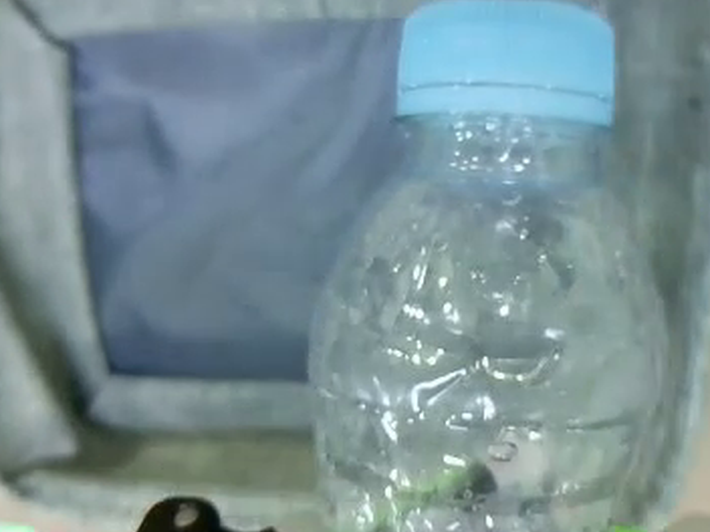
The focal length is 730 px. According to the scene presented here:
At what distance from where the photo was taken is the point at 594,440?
89 mm

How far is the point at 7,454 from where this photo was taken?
291mm

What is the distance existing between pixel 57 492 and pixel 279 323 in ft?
0.401

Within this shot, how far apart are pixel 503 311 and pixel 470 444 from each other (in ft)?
0.056

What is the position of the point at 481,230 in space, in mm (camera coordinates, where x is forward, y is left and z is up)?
(92, -16, 4)

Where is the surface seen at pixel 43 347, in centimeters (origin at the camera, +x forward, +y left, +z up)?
(31.5, 14.2, -3.6)

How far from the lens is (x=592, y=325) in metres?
0.088

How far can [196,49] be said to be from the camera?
28.5 cm

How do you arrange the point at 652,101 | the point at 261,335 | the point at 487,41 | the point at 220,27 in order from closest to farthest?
the point at 487,41 → the point at 652,101 → the point at 220,27 → the point at 261,335

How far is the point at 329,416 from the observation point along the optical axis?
0.102m

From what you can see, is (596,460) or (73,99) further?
(73,99)

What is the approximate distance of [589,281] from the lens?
0.293 ft

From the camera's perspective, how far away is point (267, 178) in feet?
0.978

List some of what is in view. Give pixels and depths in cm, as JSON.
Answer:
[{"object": "bottle", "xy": [495, 365], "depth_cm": 8.9}]

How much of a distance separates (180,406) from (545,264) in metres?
0.276

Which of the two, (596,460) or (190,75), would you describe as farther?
(190,75)

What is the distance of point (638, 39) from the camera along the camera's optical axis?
0.247 metres

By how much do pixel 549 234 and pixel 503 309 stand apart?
0.011m
